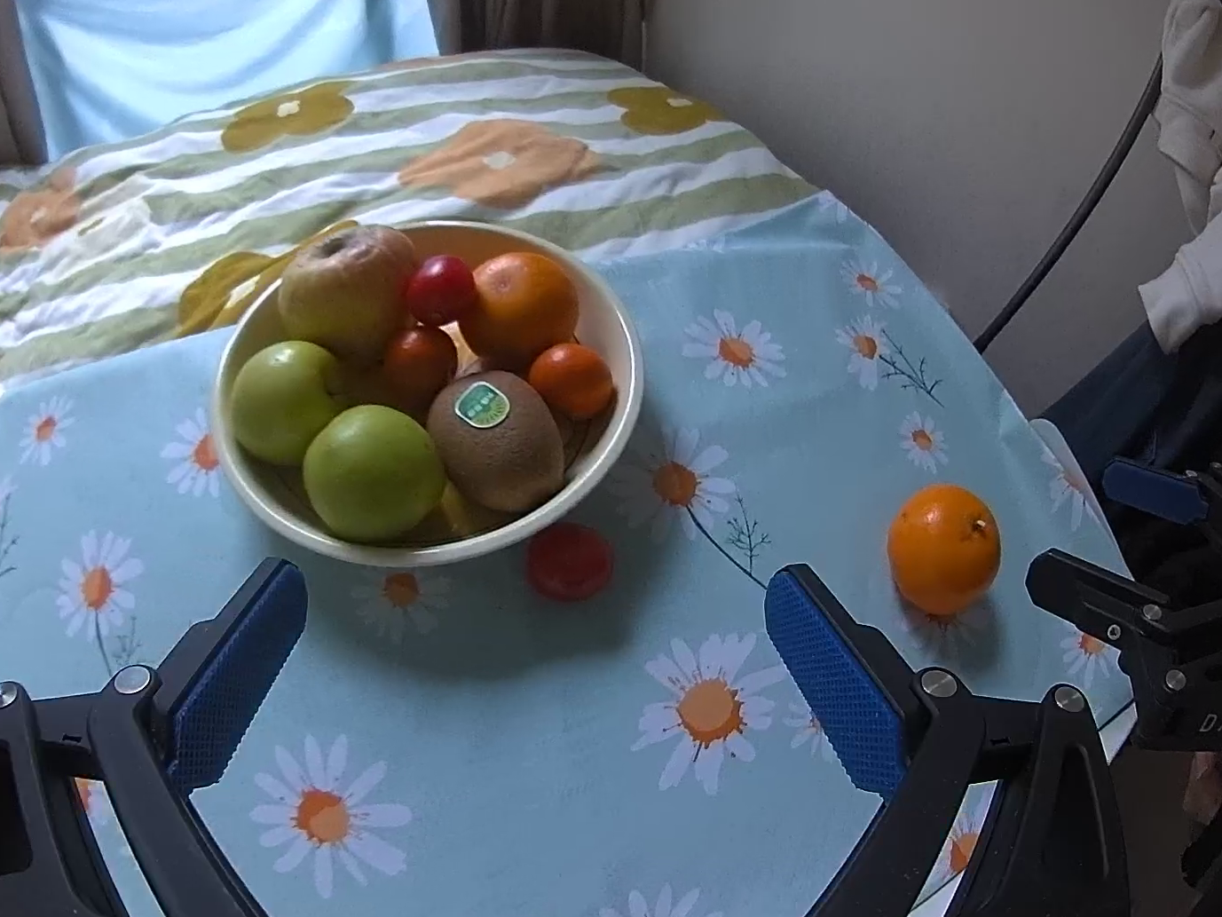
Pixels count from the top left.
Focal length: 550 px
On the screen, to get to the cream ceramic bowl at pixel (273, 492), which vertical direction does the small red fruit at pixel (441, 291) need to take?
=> down
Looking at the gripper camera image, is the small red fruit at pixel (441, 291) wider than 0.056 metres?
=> nope
